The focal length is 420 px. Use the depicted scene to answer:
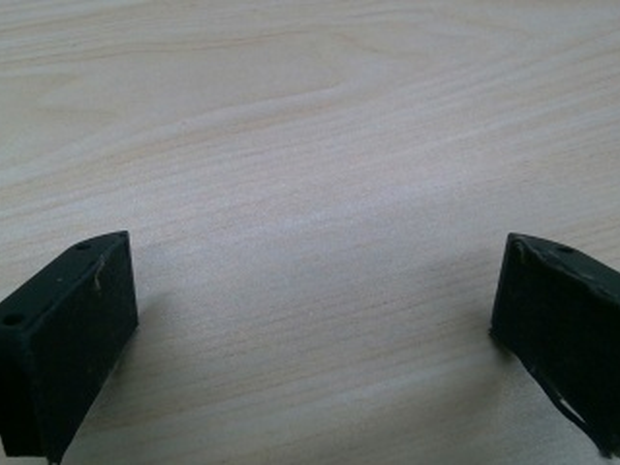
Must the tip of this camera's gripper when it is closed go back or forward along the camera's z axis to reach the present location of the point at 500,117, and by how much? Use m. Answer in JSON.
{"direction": "forward", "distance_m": 0.019}

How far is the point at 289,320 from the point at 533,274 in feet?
0.180

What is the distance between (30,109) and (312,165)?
9.4 centimetres

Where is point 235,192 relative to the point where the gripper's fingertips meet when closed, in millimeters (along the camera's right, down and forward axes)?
(-22, -19, 6)

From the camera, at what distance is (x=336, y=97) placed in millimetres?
135

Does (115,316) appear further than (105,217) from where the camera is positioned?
No

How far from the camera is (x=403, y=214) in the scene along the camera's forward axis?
120 millimetres

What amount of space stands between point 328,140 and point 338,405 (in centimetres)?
7.4

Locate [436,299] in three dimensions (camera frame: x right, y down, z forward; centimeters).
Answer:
(3.2, 1.7, 11.1)

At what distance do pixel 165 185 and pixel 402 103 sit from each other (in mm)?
76

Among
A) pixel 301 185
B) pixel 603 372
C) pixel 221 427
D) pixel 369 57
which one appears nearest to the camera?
pixel 603 372

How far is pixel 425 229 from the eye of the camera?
0.118 m

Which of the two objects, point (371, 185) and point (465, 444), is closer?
point (465, 444)

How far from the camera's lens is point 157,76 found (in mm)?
137

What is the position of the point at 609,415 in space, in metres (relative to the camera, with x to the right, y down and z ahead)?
(0.047, 0.029, 0.070)

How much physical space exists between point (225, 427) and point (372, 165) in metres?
0.081

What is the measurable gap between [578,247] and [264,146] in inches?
3.59

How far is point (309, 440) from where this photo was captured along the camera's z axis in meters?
0.097

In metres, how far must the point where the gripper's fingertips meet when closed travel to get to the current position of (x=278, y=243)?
0.011

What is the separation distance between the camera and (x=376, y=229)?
11.8 cm

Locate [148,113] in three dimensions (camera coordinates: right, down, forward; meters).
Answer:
(-0.052, -0.038, 0.130)

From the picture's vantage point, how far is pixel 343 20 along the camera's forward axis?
0.493 ft

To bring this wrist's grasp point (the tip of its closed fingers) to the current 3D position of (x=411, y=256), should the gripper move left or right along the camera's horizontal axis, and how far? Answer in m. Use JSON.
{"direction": "right", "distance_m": 0.026}

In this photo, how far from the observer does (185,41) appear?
0.142 meters

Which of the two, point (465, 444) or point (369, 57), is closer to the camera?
point (465, 444)

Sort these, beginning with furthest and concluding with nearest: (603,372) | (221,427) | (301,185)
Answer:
1. (301,185)
2. (221,427)
3. (603,372)

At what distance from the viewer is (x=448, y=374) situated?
0.104 m
